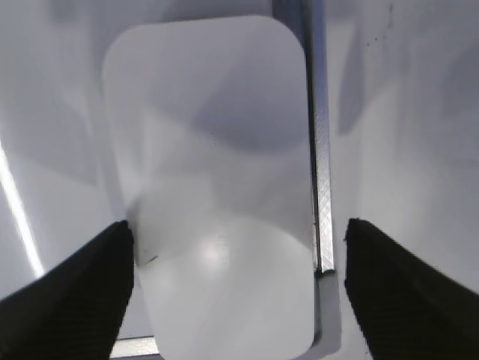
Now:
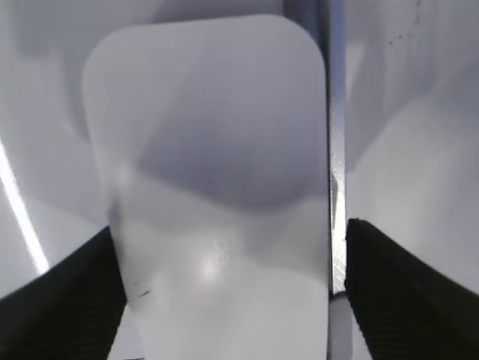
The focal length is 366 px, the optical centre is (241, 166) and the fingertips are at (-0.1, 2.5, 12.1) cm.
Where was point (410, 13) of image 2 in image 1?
[384, 18]
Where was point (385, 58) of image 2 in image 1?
[363, 57]
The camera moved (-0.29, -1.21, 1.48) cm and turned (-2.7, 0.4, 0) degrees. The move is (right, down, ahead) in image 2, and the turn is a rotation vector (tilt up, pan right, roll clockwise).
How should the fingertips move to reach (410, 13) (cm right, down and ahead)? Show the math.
Match in image 1: (384, 18)
Lens distortion: small
With the camera's turn undone = (384, 18) rotated by (2.7, -0.4, 0) degrees = (384, -2)
Shift in x = 384 - 410 = -26 px
Pixels from centre = 384 - 241 = 143 px
Depth = (focal length × move right - pixels from centre × move ahead) / shift = (366 × (-0.29) - 143 × 1.48) / (-26) = (-106.14 - 211.64) / (-26) = -317.78 / (-26) = 12.2 cm
Right of the camera = (x - centre x) × depth / focal length = (410 - 241) × 12.2 / 366 = 5.6 cm
Down from the camera = (y - centre y) × depth / focal length = (13 - 166) × 12.2 / 366 = -5.1 cm
From the fingertips = (right, down, depth) - fingertips = (5.6, -5.1, 12.2) - (-0.1, 2.5, 12.1) = (5.7, -7.6, 0.1) cm
Between the fingers? no
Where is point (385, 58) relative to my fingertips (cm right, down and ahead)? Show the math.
Match in image 1: (363, 57)
Lens distortion: small
With the camera's turn undone = (363, 57) rotated by (2.7, -0.4, 0) degrees = (362, 38)
Shift in x = 362 - 385 = -23 px
Pixels from centre = 362 - 241 = 121 px
Depth = (focal length × move right - pixels from centre × move ahead) / shift = (366 × (-0.29) - 121 × 1.48) / (-23) = (-106.14 - 179.08) / (-23) = -285.22 / (-23) = 12.4 cm
Right of the camera = (x - centre x) × depth / focal length = (385 - 241) × 12.4 / 366 = 4.9 cm
Down from the camera = (y - centre y) × depth / focal length = (58 - 166) × 12.4 / 366 = -3.7 cm
From the fingertips = (right, down, depth) - fingertips = (4.9, -3.7, 12.4) - (-0.1, 2.5, 12.1) = (5.0, -6.2, 0.3) cm
Between the fingers? no
